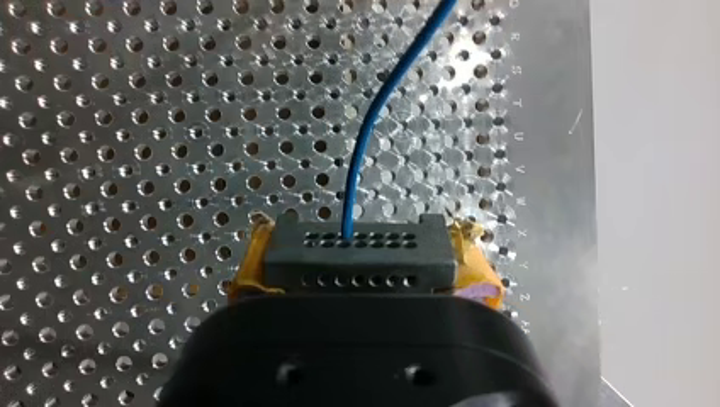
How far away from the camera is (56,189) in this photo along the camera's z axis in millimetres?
302

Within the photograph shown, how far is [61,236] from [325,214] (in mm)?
156

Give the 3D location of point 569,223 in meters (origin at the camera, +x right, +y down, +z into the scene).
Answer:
(0.138, 0.003, 0.340)

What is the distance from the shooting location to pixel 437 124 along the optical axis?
326 millimetres

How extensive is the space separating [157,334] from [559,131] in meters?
0.286

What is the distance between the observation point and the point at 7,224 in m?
0.300

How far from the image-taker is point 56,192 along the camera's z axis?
0.302 meters

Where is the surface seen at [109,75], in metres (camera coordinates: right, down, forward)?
(-0.147, -0.083, 0.300)

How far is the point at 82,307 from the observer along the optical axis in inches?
12.14

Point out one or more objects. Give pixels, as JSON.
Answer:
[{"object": "dark grey connector", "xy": [355, 253]}, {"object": "blue cable", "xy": [362, 144]}]

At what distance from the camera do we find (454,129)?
0.327 metres

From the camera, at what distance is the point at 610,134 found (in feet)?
1.135

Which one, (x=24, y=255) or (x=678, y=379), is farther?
(x=678, y=379)

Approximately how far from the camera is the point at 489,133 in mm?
330

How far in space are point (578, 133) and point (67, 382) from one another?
0.357 metres

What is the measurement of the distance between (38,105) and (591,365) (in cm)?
38.4
